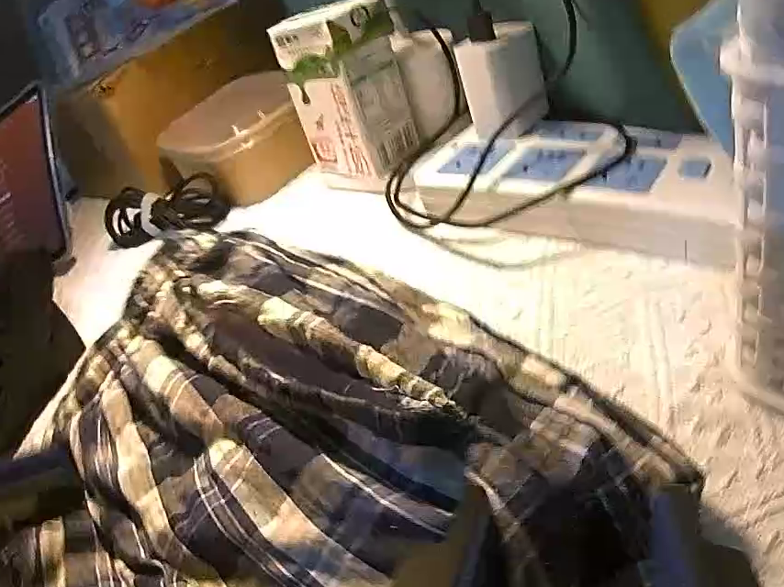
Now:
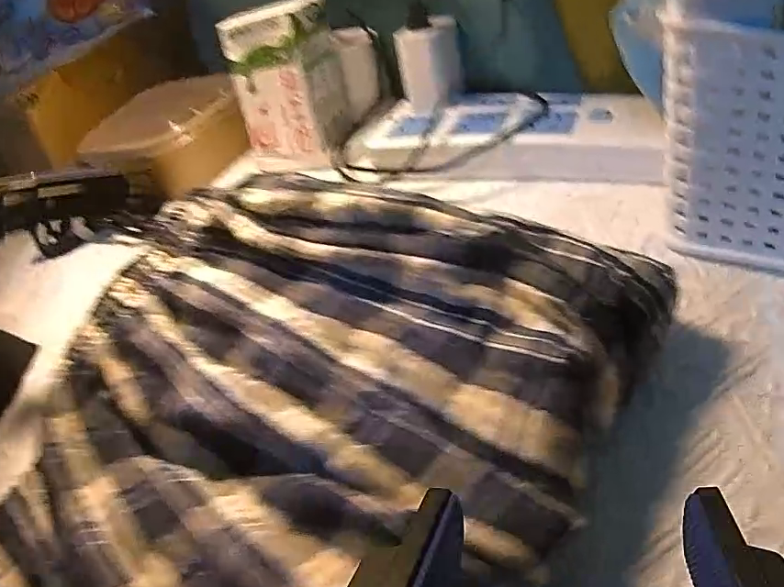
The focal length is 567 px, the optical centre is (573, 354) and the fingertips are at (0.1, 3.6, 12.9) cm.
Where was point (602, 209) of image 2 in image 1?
[668, 304]
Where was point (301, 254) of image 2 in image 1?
[237, 377]
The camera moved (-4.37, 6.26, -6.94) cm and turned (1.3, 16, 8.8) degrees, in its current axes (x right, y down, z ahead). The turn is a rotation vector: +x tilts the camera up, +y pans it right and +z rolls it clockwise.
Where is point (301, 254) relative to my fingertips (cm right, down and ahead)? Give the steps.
Same point in image 1: (237, 377)
Lens distortion: noticeable, but triangulation still works here
Without the rotation = (237, 377) rotated by (-1.3, -16, -8.8) degrees = (-17, 476)
Disparity in x = -17 - 301 = -318 px
Pixels from centre = -17 - 573 = -590 px
Depth = (focal length * move right - pixels from centre * move ahead) / disparity = (567 * (-4.37) - (-590) * (-6.94)) / (-318) = (-2477.79 - 4094.6) / (-318) = -6572.39 / (-318) = 20.7 cm
Right of the camera ~ -11.0 cm
Down from the camera ~ -4.0 cm
Offset = (right, down, depth) - fingertips = (-11.0, -4.0, 20.7) - (0.1, 3.6, 12.9) = (-11.1, -7.6, 7.8) cm
Between the fingers? no
